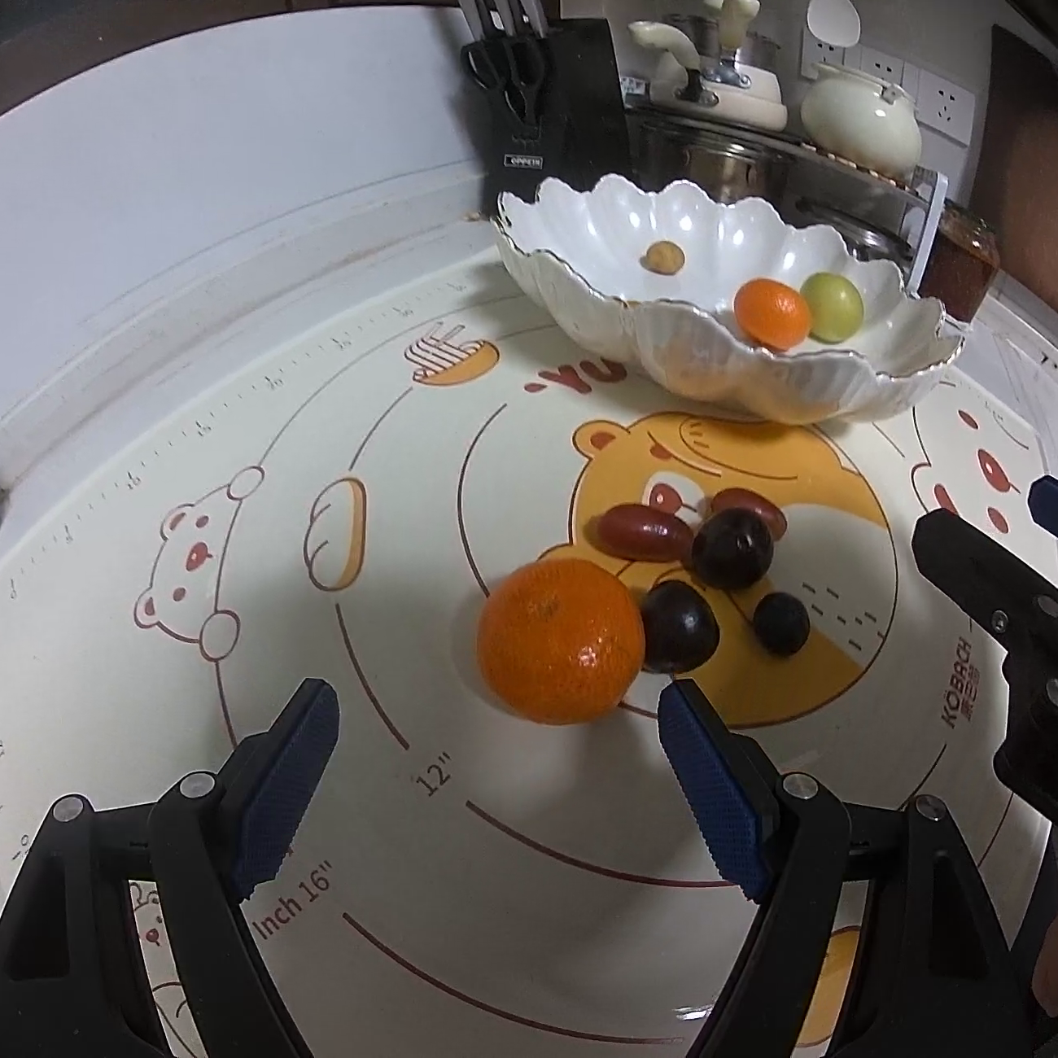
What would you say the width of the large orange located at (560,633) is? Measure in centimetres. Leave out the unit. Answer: 4.4
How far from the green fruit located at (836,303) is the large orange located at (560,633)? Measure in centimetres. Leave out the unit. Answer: 28.7
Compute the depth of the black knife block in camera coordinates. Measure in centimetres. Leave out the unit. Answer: 33.6
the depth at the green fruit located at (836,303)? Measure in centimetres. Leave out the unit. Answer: 23.2
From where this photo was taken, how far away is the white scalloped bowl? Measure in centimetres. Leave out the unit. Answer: 29.3
